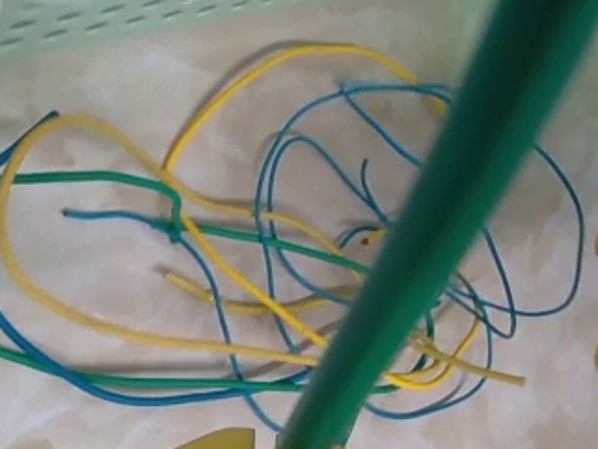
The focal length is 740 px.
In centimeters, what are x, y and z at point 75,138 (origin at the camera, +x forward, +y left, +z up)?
(25.0, 7.8, 3.0)

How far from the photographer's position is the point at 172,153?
268 millimetres

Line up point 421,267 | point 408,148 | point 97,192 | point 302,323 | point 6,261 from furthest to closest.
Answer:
point 408,148, point 302,323, point 97,192, point 6,261, point 421,267

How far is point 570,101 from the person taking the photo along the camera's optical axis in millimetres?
418

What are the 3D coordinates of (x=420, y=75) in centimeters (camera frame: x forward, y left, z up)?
(35.3, -5.8, 7.1)

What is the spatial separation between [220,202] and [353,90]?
0.087 metres

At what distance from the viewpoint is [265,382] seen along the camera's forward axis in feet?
0.880

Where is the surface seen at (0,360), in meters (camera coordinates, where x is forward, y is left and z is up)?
(0.223, 0.093, -0.042)

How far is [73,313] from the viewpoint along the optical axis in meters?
0.236

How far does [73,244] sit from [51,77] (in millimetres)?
59

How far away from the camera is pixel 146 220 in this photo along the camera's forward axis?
258 mm

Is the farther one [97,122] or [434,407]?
[434,407]

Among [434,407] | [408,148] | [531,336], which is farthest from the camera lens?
[531,336]

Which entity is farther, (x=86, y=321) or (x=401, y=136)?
(x=401, y=136)

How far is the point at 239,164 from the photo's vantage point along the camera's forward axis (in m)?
0.286

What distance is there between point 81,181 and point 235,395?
0.306 ft

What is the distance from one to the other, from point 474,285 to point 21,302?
20.5cm

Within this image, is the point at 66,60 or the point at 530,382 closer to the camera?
the point at 66,60

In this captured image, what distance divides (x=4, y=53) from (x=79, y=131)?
0.119ft

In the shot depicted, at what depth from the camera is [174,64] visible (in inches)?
10.94

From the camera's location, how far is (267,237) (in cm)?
28.2

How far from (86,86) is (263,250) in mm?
90

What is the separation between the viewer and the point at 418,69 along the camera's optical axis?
0.353m
